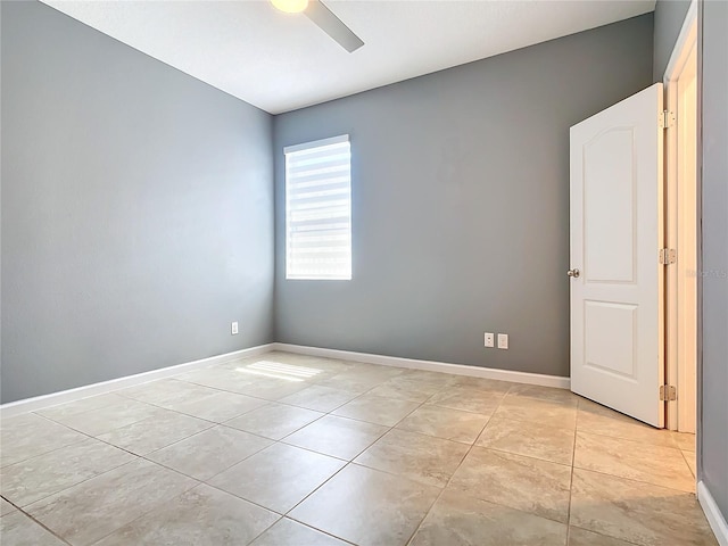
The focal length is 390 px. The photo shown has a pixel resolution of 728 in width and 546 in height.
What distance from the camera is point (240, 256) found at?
13.6ft

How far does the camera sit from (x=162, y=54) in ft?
10.6

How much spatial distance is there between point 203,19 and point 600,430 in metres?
3.74

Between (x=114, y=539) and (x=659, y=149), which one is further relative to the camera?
(x=659, y=149)

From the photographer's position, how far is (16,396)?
250cm

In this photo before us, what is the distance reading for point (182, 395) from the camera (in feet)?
9.52

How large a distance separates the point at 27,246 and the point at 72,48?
1.46m

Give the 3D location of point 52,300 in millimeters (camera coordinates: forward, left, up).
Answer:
(2688, 2162, -194)

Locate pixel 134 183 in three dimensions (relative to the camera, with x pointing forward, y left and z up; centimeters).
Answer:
(318, 188, 73)

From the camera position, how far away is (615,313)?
2525mm

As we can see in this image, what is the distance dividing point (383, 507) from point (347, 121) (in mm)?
3581

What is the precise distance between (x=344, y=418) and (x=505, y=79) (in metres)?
2.97

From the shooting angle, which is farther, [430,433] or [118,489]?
[430,433]

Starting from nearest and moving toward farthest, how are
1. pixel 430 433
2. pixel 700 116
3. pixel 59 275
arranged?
pixel 700 116, pixel 430 433, pixel 59 275

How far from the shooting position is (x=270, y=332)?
4.53 metres

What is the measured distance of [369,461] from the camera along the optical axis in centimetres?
186

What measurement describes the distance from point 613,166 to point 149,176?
353 centimetres

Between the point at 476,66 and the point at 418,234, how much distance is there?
153 cm

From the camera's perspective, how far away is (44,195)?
2643mm

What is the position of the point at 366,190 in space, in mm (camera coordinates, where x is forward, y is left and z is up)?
(3924, -29, 837)

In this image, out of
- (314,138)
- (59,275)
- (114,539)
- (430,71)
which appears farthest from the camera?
(314,138)

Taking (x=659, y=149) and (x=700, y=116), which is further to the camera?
(x=659, y=149)

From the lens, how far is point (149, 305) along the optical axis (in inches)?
129
